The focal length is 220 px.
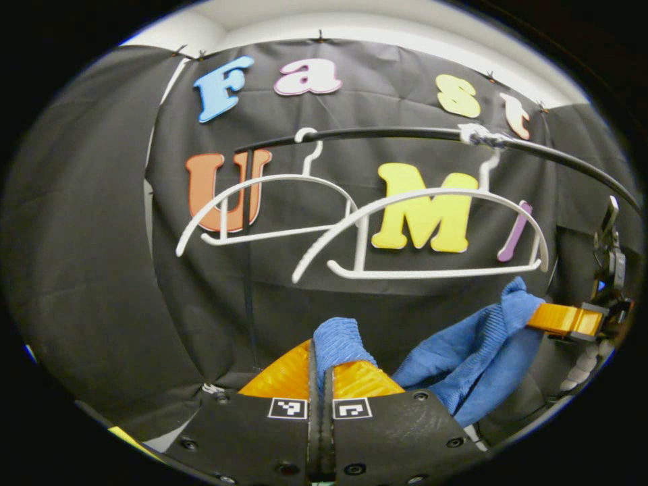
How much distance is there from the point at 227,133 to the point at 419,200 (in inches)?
25.45

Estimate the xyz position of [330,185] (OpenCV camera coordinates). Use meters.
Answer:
(0.011, -0.114, 0.362)

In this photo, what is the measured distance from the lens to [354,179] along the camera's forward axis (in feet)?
1.957

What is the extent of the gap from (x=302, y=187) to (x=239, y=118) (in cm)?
35.0

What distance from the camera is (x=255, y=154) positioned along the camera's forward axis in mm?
577

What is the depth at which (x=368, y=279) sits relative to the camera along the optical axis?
0.628 metres

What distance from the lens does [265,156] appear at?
586 millimetres

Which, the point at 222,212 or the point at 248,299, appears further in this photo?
the point at 248,299

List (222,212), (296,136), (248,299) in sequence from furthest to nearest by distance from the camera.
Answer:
1. (248,299)
2. (296,136)
3. (222,212)

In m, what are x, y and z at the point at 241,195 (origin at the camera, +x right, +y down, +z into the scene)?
(-0.247, -0.163, 0.598)

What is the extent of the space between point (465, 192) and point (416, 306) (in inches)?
22.96

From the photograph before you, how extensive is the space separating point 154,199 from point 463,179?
1044mm

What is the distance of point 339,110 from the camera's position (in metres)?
0.555

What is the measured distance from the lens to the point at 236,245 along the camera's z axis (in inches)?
24.96

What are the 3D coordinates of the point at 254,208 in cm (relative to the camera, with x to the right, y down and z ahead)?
(-20.8, -11.6, 61.1)

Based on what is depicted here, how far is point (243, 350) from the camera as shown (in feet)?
2.572

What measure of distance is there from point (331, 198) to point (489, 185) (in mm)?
527

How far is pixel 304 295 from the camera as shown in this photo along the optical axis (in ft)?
2.132

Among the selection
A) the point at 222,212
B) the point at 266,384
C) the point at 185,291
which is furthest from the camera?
the point at 185,291

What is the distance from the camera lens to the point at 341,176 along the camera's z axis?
59.8 centimetres

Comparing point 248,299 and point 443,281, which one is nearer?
point 248,299

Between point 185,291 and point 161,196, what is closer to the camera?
point 161,196

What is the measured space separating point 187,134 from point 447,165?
0.869 meters
